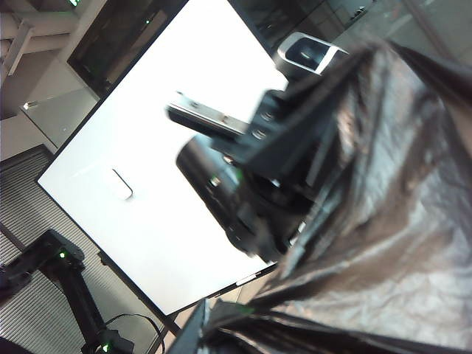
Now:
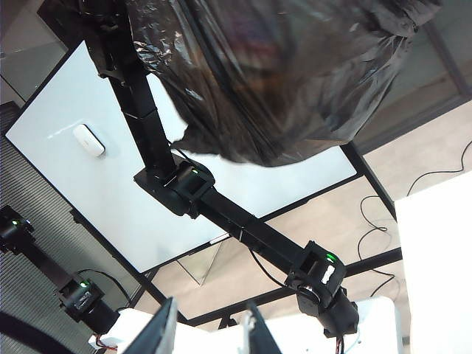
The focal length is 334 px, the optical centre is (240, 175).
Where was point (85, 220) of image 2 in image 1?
[112, 262]
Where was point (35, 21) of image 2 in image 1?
[65, 68]
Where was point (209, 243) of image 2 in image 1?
[235, 285]
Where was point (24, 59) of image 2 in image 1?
[54, 105]
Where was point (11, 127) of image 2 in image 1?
[43, 173]
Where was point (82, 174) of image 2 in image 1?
[110, 216]
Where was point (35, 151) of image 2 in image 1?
[66, 195]
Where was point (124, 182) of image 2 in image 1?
[151, 224]
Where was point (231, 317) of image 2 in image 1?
out of view
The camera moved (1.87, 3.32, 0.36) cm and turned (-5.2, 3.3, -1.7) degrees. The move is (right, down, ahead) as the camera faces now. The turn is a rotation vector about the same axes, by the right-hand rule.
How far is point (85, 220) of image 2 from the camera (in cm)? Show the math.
Match in image 1: (112, 262)
Lens distortion: small
Without the rotation = (112, 262) rotated by (5.2, -3.3, 1.7) degrees = (90, 228)
Disparity in y = 228 - 220 = 8 px, too small to triangulate
Estimated depth ≈ 147.6 cm
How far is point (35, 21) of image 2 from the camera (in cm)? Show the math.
Match in image 1: (65, 68)
Lens distortion: small
Without the rotation = (65, 68) rotated by (5.2, -3.3, 1.7) degrees = (37, 23)
Disparity in x = 37 - 35 = 2 px, too small to triangulate
Estimated depth ≈ 272.1 cm
